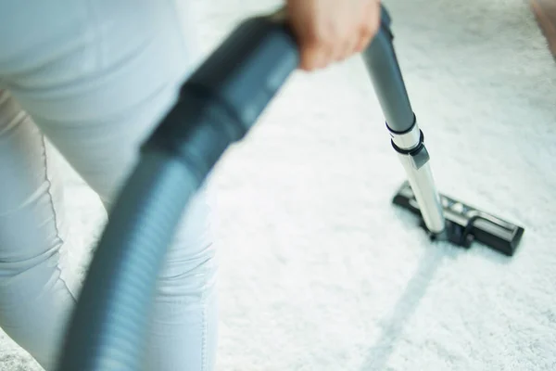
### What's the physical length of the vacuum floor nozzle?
24 cm or so.

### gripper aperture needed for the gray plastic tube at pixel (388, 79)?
About 4 cm across.

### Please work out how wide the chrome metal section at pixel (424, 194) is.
My estimate is 4 cm.

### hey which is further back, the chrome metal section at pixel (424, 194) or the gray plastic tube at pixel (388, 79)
the chrome metal section

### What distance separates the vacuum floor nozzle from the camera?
Roughly 176 cm.

